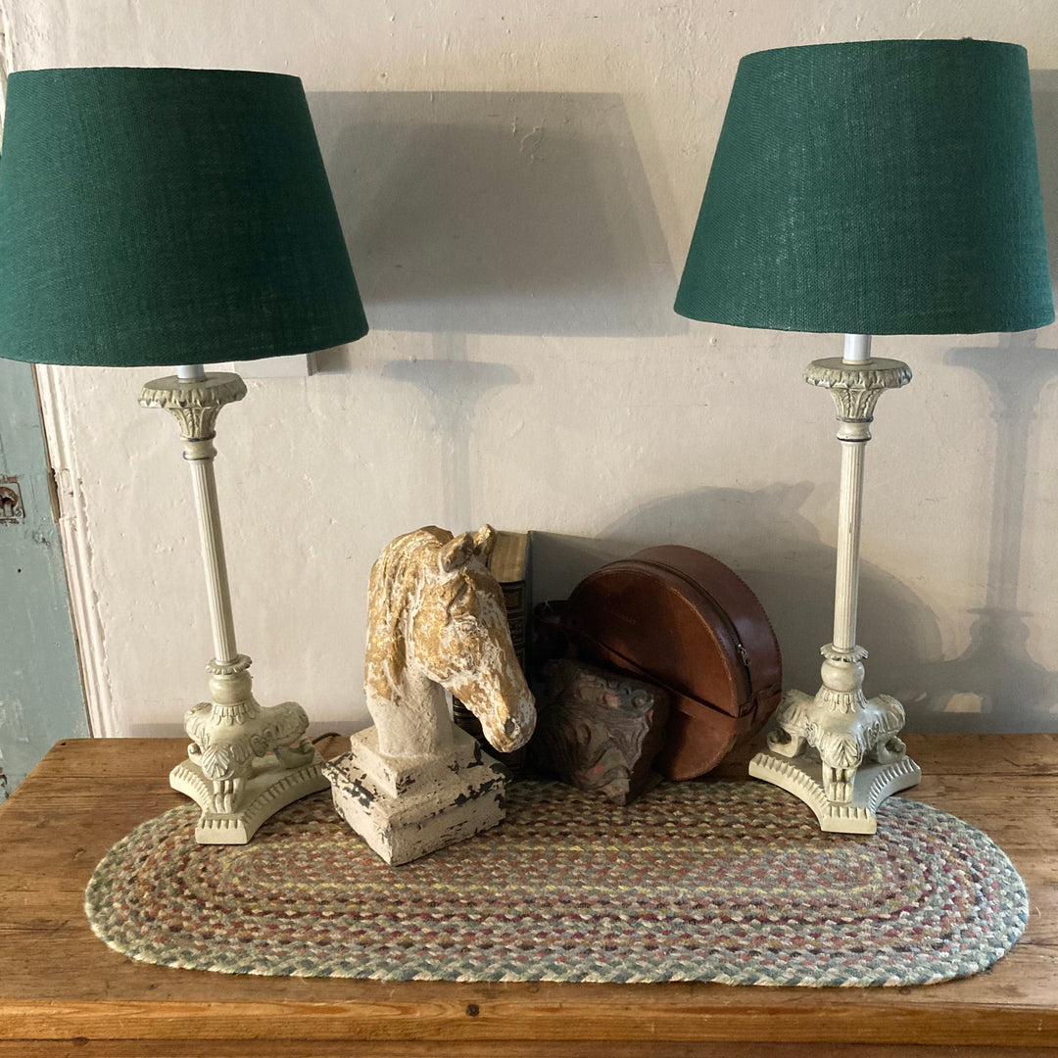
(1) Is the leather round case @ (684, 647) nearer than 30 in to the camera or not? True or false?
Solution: False.
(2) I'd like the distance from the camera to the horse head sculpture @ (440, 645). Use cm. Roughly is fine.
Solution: 104 cm.
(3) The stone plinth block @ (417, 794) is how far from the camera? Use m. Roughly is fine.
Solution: 1.10 m.
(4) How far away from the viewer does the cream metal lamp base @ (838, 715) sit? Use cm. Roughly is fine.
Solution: 115 cm.
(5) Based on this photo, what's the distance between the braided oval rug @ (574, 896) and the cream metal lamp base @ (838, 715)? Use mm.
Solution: 252 mm.
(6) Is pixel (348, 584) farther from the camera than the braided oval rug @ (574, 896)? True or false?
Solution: True.
